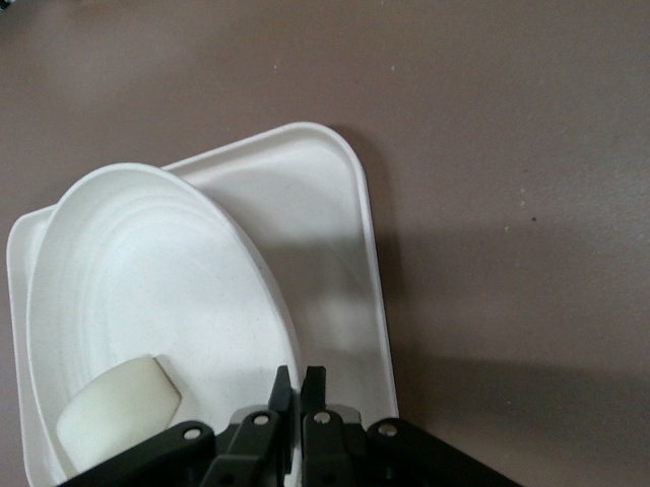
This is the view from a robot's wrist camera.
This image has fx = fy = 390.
Input: Locate a plate with one point.
Output: x=153, y=294
Input: Please tell me the depth of the point at x=236, y=55 as seen from the camera. Round it.
Output: Its depth is about 22 cm.
